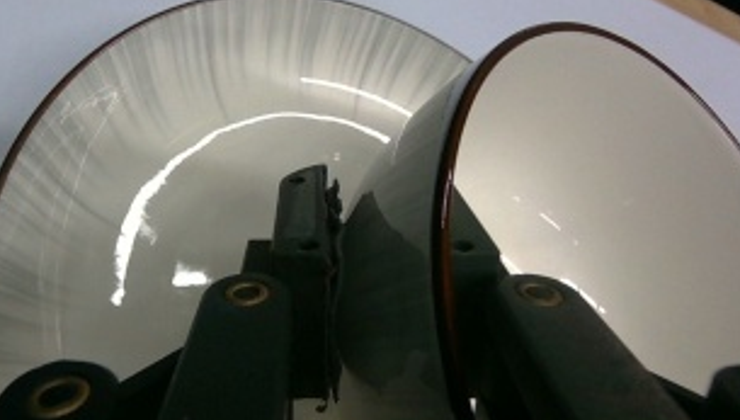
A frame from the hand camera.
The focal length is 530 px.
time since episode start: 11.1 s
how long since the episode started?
11.1 s

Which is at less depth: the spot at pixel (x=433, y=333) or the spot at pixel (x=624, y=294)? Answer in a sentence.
The spot at pixel (x=433, y=333) is the nearer one.

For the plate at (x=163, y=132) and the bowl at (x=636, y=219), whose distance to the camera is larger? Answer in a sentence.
The bowl, it's more distant.

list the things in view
bowl, plate, gripper fingers, pale surface

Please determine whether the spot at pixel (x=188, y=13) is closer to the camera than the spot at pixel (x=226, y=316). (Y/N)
N

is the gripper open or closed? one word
closed

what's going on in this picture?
A dark gripper is holding a brown-rimmed bowl by its side, with a larger glossy plate or dish behind it on a pale surface.

